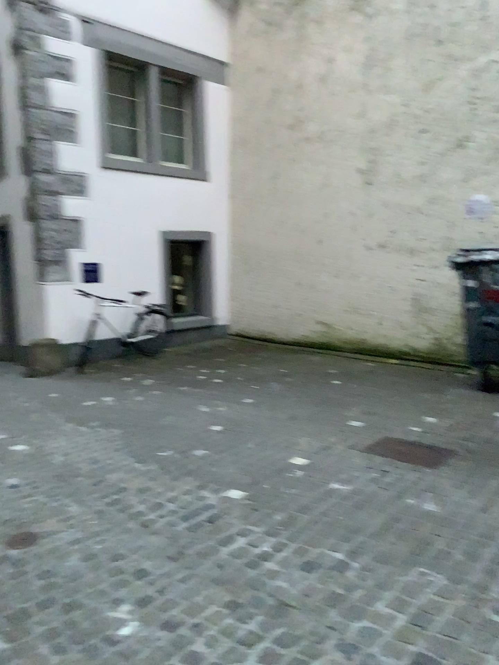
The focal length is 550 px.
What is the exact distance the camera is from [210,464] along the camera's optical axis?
3.68 m

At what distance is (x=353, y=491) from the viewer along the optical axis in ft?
10.3

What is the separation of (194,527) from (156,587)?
534mm

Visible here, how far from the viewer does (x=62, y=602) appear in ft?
7.32

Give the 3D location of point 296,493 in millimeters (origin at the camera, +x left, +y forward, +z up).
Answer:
(-276, 3170, -972)

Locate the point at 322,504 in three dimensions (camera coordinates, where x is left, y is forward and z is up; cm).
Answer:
(-41, 302, -98)

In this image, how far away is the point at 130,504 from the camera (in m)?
3.15

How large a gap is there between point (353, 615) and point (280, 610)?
0.93 ft

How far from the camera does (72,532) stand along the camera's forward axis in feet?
9.30

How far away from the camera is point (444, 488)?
3105 millimetres

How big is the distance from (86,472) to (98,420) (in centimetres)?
120

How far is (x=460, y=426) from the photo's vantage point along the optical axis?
414 centimetres

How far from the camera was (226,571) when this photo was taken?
2.44m

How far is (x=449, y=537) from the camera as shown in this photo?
262 centimetres

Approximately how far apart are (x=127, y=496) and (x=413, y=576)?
5.56ft

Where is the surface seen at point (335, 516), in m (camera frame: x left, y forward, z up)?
(-0.45, 2.87, -1.00)
